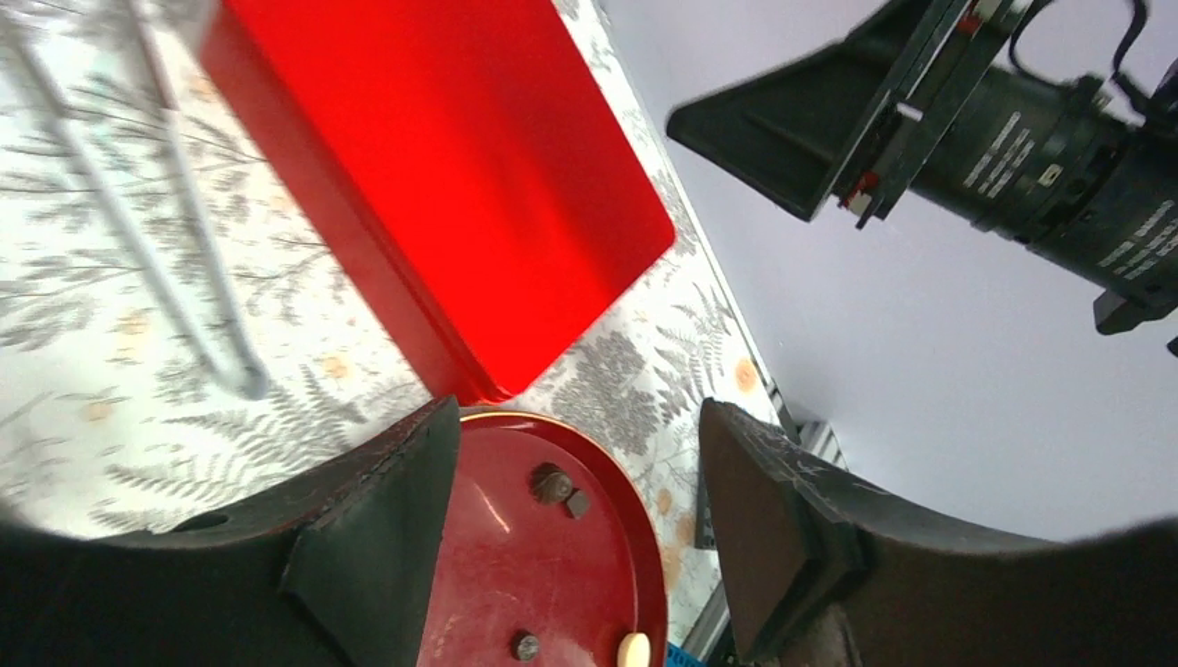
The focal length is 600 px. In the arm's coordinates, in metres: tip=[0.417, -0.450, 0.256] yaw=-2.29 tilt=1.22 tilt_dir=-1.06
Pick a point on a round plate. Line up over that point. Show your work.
Round plate: at (550, 575)
Going straight down, the gripper lands at: (285, 443)
Gap right in the picture ≈ 0.185 m
Gap up in the picture ≈ -0.087 m
Picture right, in the arm's axes = (cos(yaw), sin(yaw)) = (cos(-2.29), sin(-2.29)) = (-0.659, -0.752)
Picture up, in the arm's axes = (-sin(yaw), cos(yaw)) = (0.752, -0.659)
Move = gap right × picture right + gap up × picture up = 0.185 × (-0.659, -0.752) + (-0.087) × (0.752, -0.659) = (-0.187, -0.082) m
New position = tip + move = (0.417, -0.450) + (-0.187, -0.082) = (0.230, -0.532) m
Length of the move = √((-0.187)² + (-0.082)²) = 0.204 m
Already lined up (within 0.02 m)? 0.204 ≥ 0.02, so no
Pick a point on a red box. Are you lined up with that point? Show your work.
Red box: at (418, 104)
Going straight down, the gripper lands at: (285, 443)
Gap right in the picture ≈ 0.024 m
Gap up in the picture ≈ 0.177 m
Picture right, in the arm's axes = (cos(yaw), sin(yaw)) = (cos(-2.29), sin(-2.29)) = (-0.659, -0.752)
Picture up, in the arm's axes = (-sin(yaw), cos(yaw)) = (0.752, -0.659)
Move = gap right × picture right + gap up × picture up = 0.024 × (-0.659, -0.752) + 0.177 × (0.752, -0.659) = (0.117, -0.135) m
New position = tip + move = (0.417, -0.450) + (0.117, -0.135) = (0.534, -0.585) m
Length of the move = √(0.117² + (-0.135)²) = 0.179 m
Lined up (within 0.02 m)? 0.179 ≥ 0.02, so no
